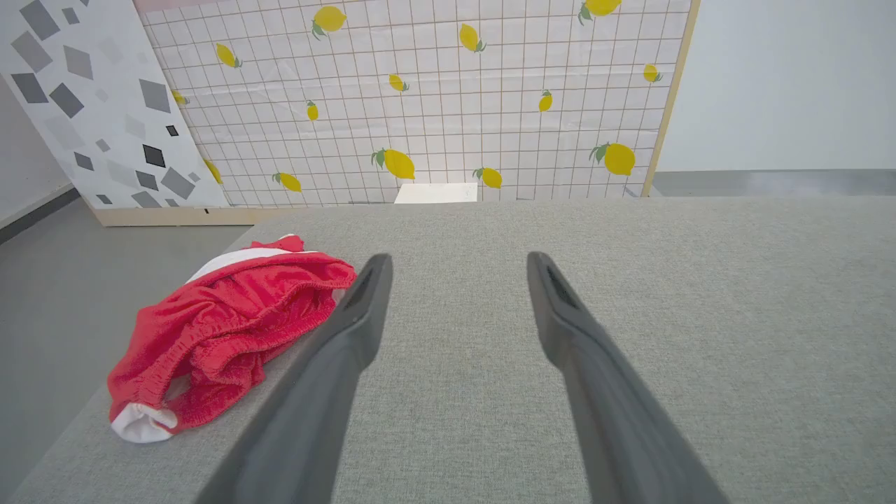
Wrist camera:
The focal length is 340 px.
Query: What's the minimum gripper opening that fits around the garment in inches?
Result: 3.6 in
